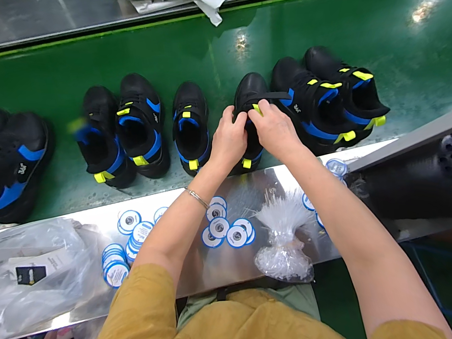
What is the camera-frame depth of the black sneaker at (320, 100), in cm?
52.5
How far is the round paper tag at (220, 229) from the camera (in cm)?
47.1
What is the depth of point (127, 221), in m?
0.476
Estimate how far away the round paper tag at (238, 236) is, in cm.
46.5
